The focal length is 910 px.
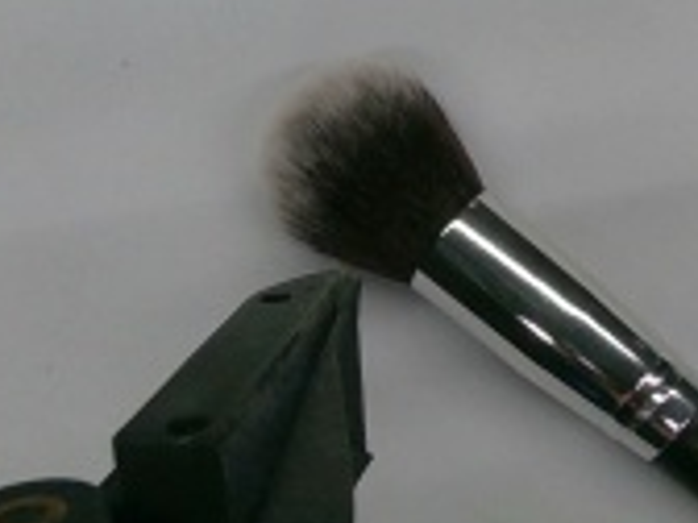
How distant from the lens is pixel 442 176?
147 millimetres

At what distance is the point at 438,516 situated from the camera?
0.159 metres

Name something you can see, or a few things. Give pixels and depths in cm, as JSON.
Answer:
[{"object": "makeup brush", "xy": [654, 417], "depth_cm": 14.0}]

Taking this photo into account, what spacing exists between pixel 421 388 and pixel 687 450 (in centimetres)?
4.9

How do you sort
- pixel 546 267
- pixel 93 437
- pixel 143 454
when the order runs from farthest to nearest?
1. pixel 93 437
2. pixel 546 267
3. pixel 143 454

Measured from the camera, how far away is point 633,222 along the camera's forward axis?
16.0 centimetres

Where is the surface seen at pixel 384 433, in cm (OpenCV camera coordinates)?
(0.7, 3.1, 16.4)

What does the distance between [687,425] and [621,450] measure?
0.74 inches

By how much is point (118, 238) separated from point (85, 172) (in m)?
0.014

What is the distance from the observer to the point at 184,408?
76mm

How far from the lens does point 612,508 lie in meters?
0.153

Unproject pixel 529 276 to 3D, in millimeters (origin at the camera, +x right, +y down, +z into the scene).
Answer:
(30, 2, 146)

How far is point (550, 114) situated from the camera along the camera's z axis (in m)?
0.166

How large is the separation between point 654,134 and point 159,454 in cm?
12.1

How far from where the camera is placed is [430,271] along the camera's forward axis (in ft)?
0.492

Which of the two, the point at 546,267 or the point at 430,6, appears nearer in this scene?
the point at 546,267

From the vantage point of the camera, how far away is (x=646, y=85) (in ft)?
0.537

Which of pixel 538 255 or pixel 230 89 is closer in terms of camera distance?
pixel 538 255
